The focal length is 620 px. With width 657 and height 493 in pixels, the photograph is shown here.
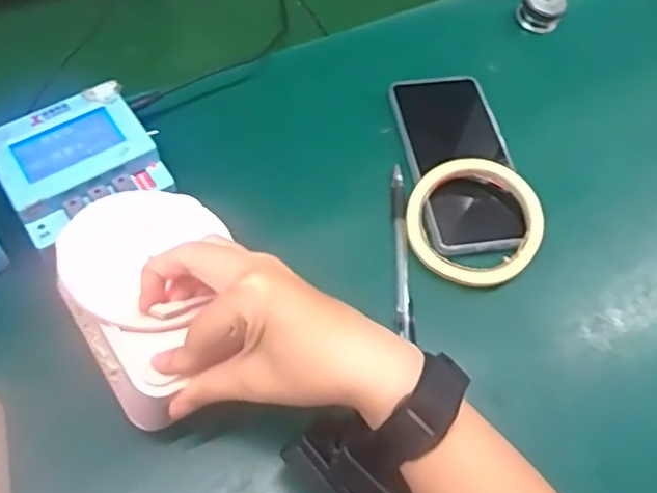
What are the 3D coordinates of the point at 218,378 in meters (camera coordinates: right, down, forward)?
(-0.057, 0.067, 0.321)

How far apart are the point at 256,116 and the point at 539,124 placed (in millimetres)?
251

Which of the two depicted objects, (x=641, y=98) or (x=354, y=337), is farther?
(x=641, y=98)

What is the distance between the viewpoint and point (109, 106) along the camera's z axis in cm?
44.0

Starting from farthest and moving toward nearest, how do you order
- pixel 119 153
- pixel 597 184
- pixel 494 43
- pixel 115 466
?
pixel 494 43, pixel 597 184, pixel 119 153, pixel 115 466

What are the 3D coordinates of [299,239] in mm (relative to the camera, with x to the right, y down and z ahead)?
(-25, -7, 526)

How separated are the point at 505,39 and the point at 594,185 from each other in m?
0.165

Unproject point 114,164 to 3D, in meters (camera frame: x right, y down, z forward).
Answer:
(-0.147, -0.056, 0.414)

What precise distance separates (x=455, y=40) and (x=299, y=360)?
39.0 cm

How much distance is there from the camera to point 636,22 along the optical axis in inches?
23.87

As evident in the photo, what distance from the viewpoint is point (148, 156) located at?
426 millimetres

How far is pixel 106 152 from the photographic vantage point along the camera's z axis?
419 mm

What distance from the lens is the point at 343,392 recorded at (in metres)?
0.312

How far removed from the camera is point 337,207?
0.533 meters

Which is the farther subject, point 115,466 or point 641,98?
point 641,98

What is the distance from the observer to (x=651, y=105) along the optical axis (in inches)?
22.90

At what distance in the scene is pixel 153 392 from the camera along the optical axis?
0.325 m

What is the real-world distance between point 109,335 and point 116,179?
0.129 m

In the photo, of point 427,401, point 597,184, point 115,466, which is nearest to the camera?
point 427,401

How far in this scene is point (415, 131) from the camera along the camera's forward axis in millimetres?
506

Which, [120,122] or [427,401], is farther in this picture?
[120,122]

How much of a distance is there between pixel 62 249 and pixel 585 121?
455 millimetres

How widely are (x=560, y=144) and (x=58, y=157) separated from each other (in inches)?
16.19
